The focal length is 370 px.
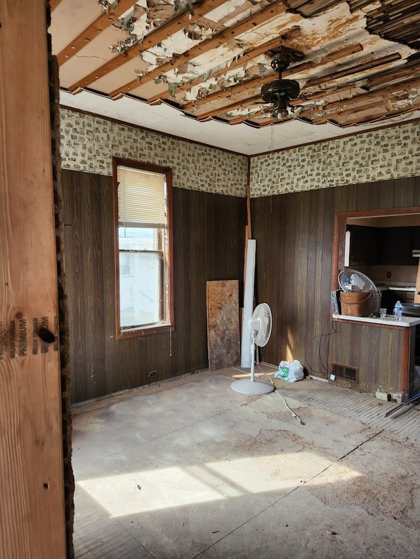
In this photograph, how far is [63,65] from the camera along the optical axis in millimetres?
2811

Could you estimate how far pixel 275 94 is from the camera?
2814mm

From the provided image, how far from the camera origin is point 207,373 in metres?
5.09

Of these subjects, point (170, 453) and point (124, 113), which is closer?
point (170, 453)

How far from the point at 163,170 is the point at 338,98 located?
212cm

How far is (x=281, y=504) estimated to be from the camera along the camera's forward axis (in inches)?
95.1

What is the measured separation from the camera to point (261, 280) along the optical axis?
553 cm

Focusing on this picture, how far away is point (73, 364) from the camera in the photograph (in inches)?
153

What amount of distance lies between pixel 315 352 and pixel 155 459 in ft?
8.94

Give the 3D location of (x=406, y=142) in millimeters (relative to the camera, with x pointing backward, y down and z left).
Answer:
(-4066, -1509, -2162)

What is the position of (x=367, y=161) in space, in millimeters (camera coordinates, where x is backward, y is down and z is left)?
(-4355, -1392, -1852)

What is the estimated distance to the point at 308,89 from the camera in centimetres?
325

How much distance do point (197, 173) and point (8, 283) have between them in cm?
452

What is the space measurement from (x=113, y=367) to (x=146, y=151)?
2.56m

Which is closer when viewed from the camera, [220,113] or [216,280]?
[220,113]

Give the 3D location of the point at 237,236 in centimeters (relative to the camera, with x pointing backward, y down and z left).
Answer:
(-554, -64, -41)

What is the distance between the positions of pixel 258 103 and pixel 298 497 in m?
3.36

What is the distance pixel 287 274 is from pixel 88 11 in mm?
3814

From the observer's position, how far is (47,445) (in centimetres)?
73

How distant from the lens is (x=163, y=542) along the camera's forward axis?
2.08 metres

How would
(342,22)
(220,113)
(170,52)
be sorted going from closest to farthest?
(342,22), (170,52), (220,113)

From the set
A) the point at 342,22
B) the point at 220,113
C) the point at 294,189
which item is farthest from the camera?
the point at 294,189
